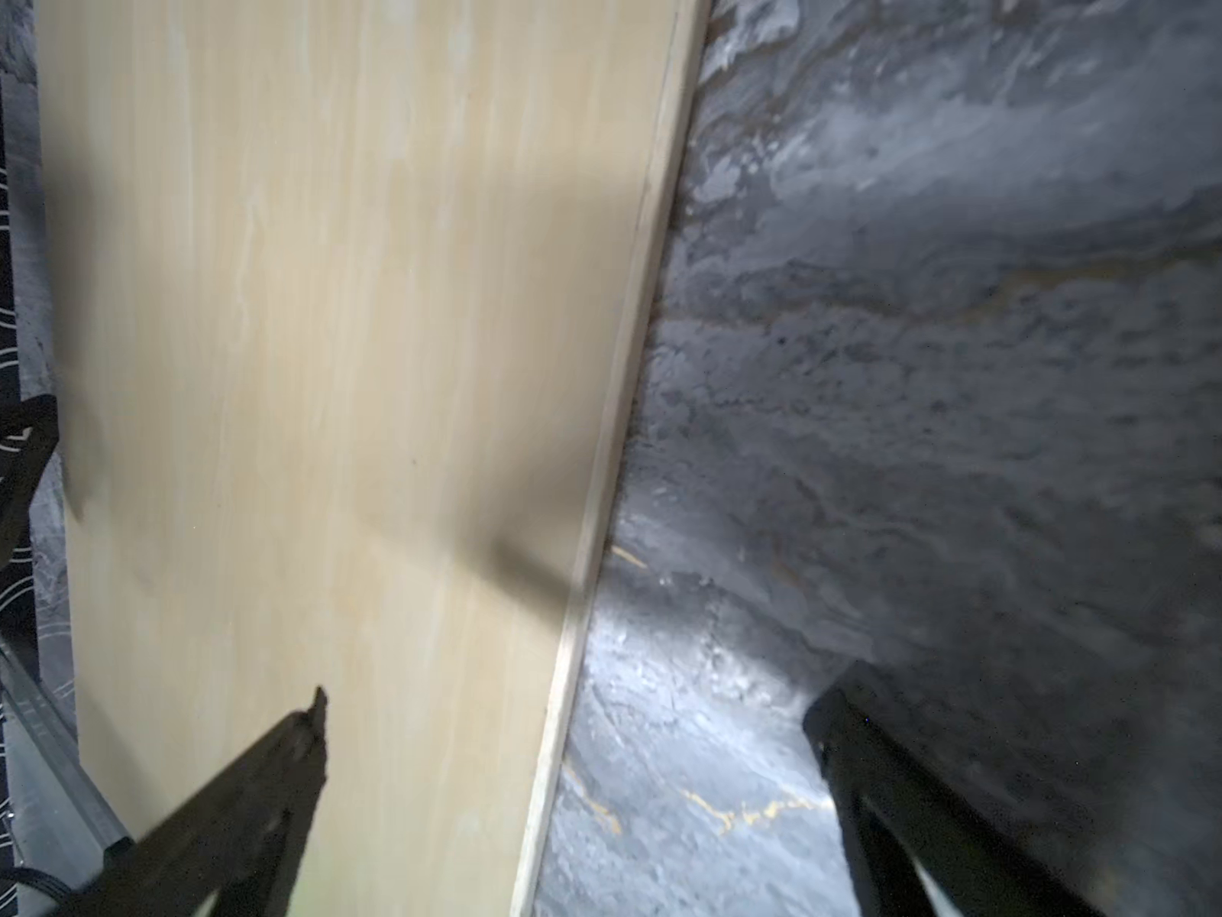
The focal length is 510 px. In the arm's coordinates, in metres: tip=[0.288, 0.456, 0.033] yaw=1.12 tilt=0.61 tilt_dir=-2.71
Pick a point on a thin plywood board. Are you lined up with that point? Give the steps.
Thin plywood board: pixel (359, 199)
Where the gripper would land if it went straight down: (629, 685)
Offset right in the image ≈ -0.077 m
Offset up in the image ≈ 0.108 m
Image right, in the arm's axes = (cos(yaw), sin(yaw)) = (cos(1.12), sin(1.12)) = (0.436, 0.900)
Image up, in the arm's axes = (-sin(yaw), cos(yaw)) = (-0.900, 0.436)
Move = offset right × image right + offset up × image up = -0.077 × (0.436, 0.900) + 0.108 × (-0.900, 0.436) = (-0.131, -0.022) m
New position = tip + move = (0.288, 0.456) + (-0.131, -0.022) = (0.157, 0.434) m
Distance to move = √((-0.131)² + (-0.022)²) = 0.133 m
Lined up (within 0.02 m)? 0.133 ≥ 0.02, so no
